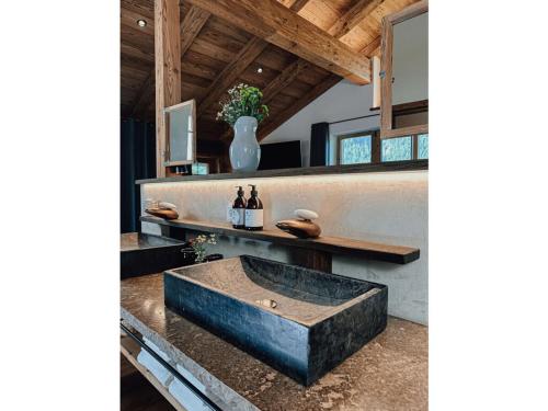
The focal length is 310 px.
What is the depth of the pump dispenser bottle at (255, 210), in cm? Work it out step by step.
Edge pixels: (254, 185), (254, 230)
Actual size ≈ 18.2 cm
Size in pixels = 230 - 185 = 45 px
Distance = focal length · actual size / size in pixels = 310 · 18.2 / 45 = 125.4 cm
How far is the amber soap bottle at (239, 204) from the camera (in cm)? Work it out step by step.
Edge pixels: (240, 185), (237, 228)
Actual size ≈ 18.1 cm
Size in pixels = √((240 - 237)² + (228 - 185)²) = 43 px
Distance = focal length · actual size / size in pixels = 310 · 18.1 / 43 = 130.5 cm
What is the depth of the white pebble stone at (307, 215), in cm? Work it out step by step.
Edge pixels: (294, 213), (318, 216)
Actual size ≈ 8.3 cm
Size in pixels = √((318 - 294)² + (216 - 213)²) = 24 px
Distance = focal length · actual size / size in pixels = 310 · 8.3 / 24 = 107.2 cm
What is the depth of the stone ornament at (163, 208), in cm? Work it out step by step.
Edge pixels: (145, 206), (178, 214)
Actual size ≈ 18.5 cm
Size in pixels = √((178 - 145)² + (214 - 206)²) = 34 px
Distance = focal length · actual size / size in pixels = 310 · 18.5 / 34 = 168.7 cm
